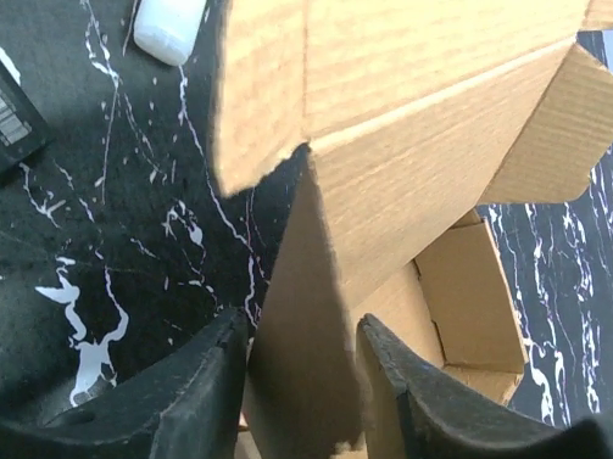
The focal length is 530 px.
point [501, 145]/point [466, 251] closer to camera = point [501, 145]
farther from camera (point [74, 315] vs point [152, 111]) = point [152, 111]
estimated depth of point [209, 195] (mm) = 220
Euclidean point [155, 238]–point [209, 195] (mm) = 31
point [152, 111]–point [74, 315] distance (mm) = 83
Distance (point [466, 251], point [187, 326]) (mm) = 154
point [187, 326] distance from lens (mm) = 203
